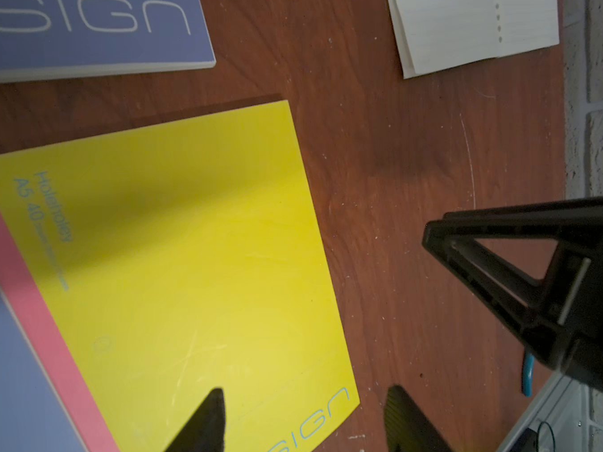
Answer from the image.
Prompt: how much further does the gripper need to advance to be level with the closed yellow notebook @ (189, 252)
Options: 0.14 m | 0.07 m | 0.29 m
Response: 0.07 m

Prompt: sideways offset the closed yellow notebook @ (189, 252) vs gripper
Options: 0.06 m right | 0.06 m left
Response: 0.06 m left

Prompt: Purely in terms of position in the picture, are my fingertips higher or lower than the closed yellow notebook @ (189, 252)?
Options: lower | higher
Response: lower

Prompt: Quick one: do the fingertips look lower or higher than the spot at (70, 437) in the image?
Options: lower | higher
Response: higher

